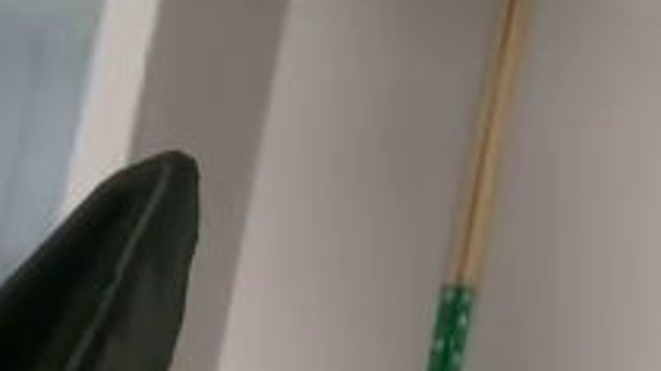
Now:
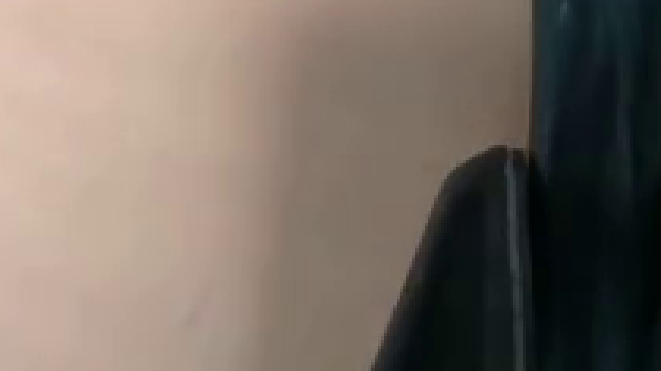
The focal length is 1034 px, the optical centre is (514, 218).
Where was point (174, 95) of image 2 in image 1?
out of view
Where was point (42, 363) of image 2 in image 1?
out of view
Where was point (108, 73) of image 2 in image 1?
out of view
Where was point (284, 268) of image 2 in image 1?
out of view
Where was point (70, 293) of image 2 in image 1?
out of view
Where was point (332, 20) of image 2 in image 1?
out of view
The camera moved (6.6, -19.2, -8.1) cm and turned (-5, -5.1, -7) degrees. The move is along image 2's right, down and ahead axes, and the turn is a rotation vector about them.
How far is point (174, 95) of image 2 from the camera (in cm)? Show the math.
Same point in image 1: out of view, so can't triangulate
Estimated depth: about 14.2 cm
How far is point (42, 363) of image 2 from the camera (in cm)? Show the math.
Same point in image 1: out of view, so can't triangulate
Estimated depth: about 14.1 cm
